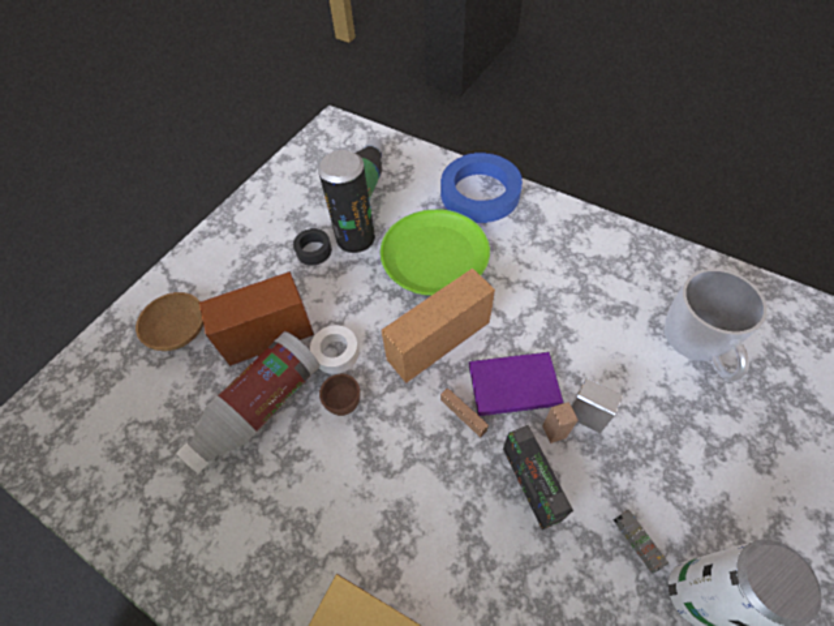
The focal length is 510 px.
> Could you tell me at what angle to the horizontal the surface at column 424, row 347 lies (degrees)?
89°
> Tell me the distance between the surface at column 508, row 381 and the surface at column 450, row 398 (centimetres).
7.0cm
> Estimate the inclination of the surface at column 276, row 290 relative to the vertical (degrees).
90°
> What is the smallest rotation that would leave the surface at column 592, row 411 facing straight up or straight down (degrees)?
89°
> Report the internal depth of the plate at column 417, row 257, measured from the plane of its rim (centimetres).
1.2cm
